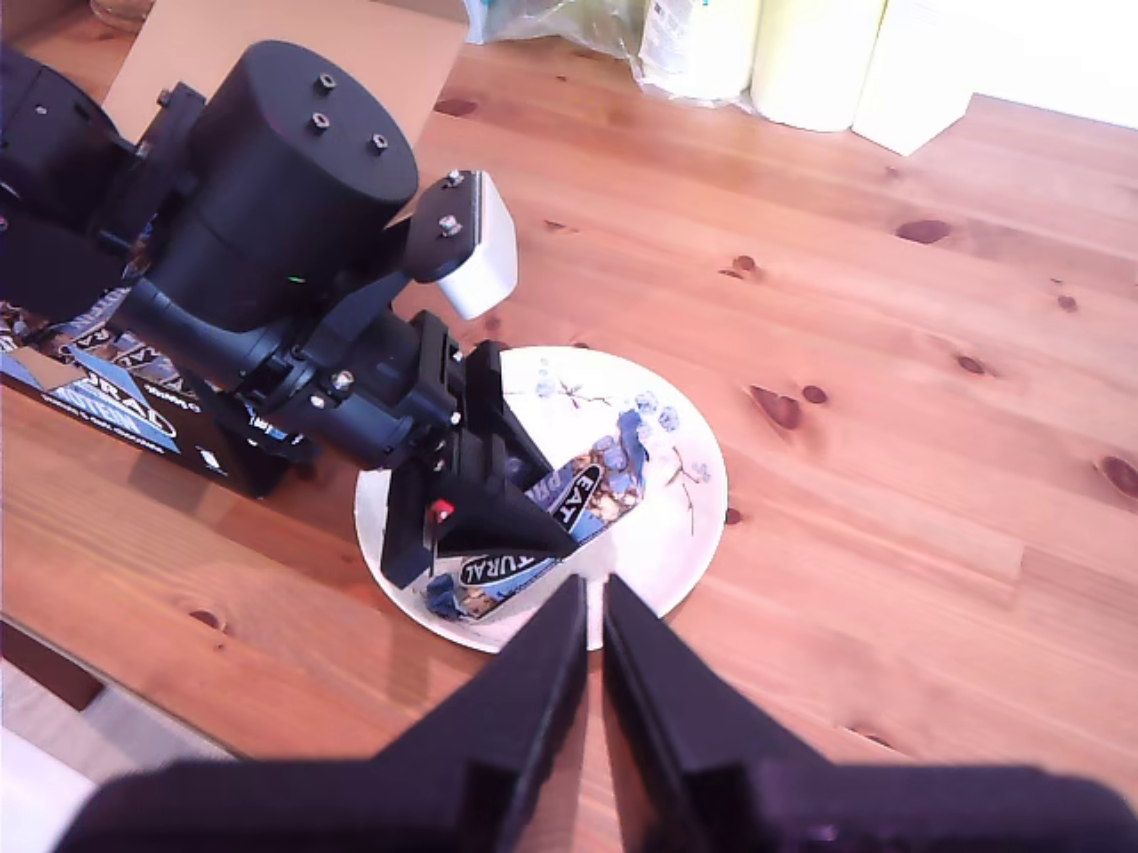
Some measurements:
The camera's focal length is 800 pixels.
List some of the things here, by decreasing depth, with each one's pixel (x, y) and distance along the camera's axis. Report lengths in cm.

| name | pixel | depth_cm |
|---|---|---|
| paper towel roll | [690, 48] | 67.6 |
| paper towel roll | [813, 57] | 64.3 |
| white floral plate | [566, 398] | 48.2 |

